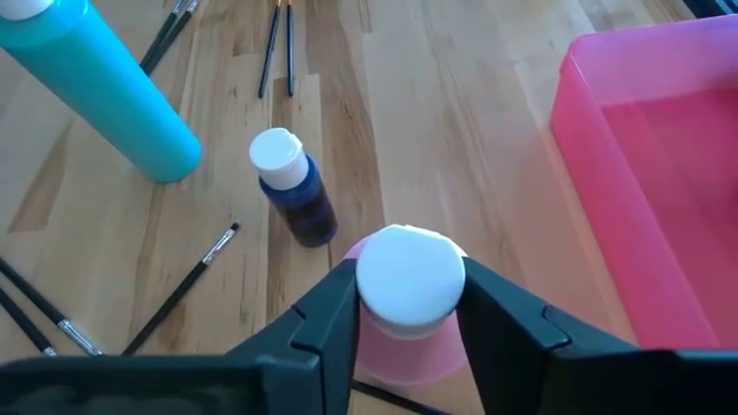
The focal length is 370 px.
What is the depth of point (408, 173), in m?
0.295
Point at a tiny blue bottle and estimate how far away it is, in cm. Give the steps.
Position in the image: (291, 182)
Endpoints: (272, 203), (318, 171)
Apparent size = √((318 − 272)² + (203 − 171)²) = 56 px
True size ≈ 3.1 cm
Depth = focal length × true size ÷ apparent size = 370 × 3.1 ÷ 56 = 20.5 cm
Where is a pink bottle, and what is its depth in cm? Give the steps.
Position in the image: (411, 276)
Endpoints: (362, 306), (456, 305)
Apparent size = √((456 − 362)² + (306 − 305)²) = 94 px
True size ≈ 2.2 cm
Depth = focal length × true size ÷ apparent size = 370 × 2.2 ÷ 94 = 8.7 cm
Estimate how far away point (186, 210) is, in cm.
29.5
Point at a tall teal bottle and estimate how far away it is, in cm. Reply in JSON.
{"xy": [58, 38], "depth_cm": 19.3}
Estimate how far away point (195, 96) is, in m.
0.351
